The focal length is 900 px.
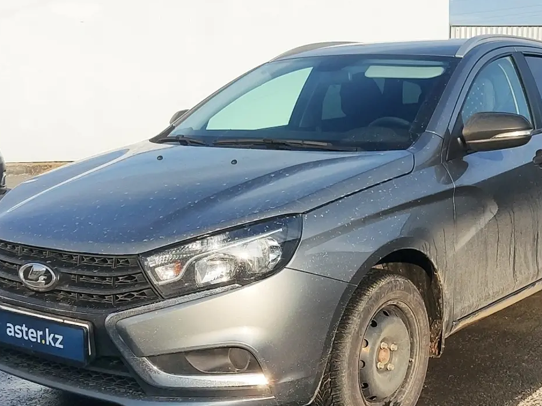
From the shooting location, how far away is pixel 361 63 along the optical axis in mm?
4981

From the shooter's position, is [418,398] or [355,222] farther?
[418,398]

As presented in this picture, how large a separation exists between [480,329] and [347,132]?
6.21 feet

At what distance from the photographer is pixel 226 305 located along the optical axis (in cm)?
332

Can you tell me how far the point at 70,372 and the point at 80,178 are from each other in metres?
1.03

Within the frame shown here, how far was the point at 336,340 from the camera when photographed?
11.9 ft

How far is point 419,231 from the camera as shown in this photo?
3.92m

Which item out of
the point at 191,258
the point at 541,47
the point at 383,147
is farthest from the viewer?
the point at 541,47

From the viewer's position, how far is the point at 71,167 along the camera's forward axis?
4668 millimetres

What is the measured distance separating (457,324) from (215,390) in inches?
56.7

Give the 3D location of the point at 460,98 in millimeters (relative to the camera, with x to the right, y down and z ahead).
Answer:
(940, -519, 4457)

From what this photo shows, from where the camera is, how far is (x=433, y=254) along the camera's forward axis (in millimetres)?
4020

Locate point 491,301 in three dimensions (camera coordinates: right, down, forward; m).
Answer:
(1.13, 0.50, 4.55)

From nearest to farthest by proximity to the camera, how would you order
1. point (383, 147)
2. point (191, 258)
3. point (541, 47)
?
point (191, 258) < point (383, 147) < point (541, 47)

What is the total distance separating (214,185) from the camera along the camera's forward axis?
12.3 feet

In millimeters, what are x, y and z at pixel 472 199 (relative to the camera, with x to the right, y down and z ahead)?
(964, -18, 4278)

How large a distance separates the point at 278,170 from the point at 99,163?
46.1 inches

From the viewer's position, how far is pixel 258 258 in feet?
11.1

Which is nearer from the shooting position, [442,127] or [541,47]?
[442,127]

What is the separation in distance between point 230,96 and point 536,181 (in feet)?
5.97

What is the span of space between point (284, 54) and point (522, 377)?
246 centimetres

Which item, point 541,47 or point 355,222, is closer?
point 355,222

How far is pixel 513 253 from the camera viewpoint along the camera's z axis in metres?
4.66
